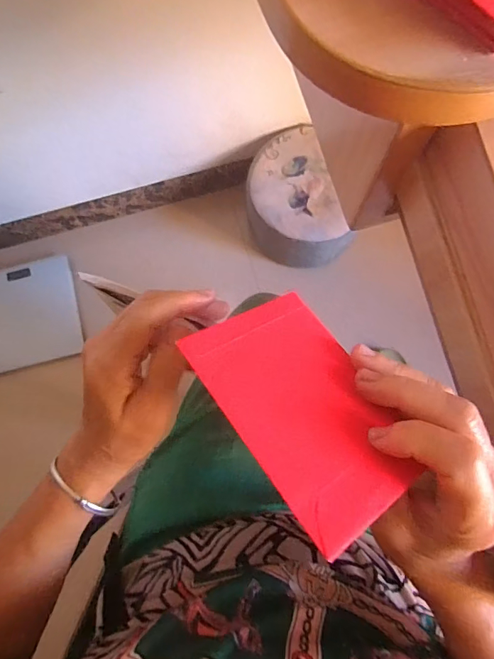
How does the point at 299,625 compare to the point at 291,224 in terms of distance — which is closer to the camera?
the point at 299,625

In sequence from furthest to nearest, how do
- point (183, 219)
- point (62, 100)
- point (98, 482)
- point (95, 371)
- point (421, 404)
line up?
1. point (183, 219)
2. point (62, 100)
3. point (98, 482)
4. point (95, 371)
5. point (421, 404)

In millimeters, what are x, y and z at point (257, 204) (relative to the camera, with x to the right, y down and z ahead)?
(22, -266, 906)

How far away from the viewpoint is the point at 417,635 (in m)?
0.306

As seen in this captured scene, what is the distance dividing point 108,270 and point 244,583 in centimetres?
99.7

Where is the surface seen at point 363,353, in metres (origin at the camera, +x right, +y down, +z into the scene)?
(0.059, 0.012, 0.216)

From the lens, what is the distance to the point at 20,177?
35.47 inches

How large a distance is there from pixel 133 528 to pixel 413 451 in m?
0.366

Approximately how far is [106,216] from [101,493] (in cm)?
94.2

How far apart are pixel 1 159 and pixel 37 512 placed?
812 mm

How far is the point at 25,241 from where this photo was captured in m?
1.091

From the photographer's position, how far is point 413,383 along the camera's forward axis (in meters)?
0.199

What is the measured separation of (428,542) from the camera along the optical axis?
0.203 metres

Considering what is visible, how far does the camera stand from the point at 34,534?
10.72 inches

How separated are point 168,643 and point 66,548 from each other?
0.325 ft

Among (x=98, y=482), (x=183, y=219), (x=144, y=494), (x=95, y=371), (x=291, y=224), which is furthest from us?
(x=183, y=219)

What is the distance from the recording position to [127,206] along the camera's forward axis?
106.8cm

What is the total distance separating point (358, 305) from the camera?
1004mm

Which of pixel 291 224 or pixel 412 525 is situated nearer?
pixel 412 525

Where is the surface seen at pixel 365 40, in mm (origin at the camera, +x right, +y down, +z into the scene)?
(55, -134, 197)

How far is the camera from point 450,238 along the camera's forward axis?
27.9cm

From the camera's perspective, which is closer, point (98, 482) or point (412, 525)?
point (412, 525)

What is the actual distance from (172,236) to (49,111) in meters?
0.423
